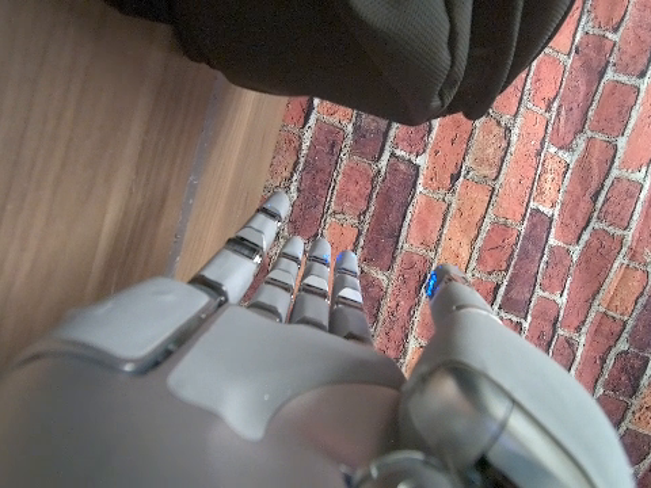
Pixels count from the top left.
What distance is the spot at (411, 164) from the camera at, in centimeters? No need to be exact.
52 cm
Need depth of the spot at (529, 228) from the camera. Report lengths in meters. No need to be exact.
0.54 m
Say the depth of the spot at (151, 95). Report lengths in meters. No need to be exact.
0.17 m
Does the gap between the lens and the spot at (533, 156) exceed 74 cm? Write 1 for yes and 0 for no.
0
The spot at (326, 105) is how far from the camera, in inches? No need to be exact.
20 in
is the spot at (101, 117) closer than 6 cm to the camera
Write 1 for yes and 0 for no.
0
